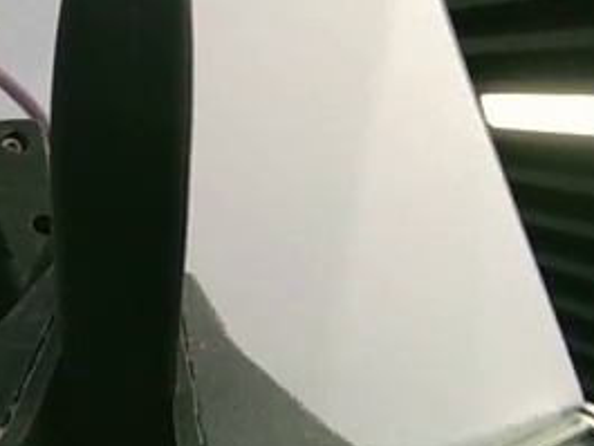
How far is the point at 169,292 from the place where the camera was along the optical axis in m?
0.080

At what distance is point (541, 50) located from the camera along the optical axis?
118.24 inches

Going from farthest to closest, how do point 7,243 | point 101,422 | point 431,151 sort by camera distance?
point 431,151
point 7,243
point 101,422

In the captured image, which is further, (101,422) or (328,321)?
(328,321)

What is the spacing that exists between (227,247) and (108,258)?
2.672 ft

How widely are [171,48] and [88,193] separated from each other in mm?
14

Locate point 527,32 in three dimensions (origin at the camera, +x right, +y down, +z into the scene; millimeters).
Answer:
(754, -635, 3043)

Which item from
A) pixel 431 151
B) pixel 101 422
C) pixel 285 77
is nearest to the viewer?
pixel 101 422

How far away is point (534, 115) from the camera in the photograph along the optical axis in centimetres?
305.9

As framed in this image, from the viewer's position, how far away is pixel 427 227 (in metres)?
0.981

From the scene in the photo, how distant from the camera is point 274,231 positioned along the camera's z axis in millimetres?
909

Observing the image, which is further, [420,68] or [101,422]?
[420,68]

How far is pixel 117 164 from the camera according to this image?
7.3 centimetres

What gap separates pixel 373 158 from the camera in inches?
37.26

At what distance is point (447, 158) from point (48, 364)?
2.989ft

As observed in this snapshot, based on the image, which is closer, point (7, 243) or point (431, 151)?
point (7, 243)

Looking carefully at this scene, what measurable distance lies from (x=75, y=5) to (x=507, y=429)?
1026mm

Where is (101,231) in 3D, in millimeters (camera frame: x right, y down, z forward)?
(-17, 1, 76)

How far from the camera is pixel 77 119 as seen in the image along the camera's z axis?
7.2 centimetres

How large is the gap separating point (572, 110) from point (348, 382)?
2151 mm

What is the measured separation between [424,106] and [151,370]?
0.905 metres

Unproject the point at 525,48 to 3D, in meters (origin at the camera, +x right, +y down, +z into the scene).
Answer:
(0.753, -0.588, 3.071)

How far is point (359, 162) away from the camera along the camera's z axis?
37.03 inches
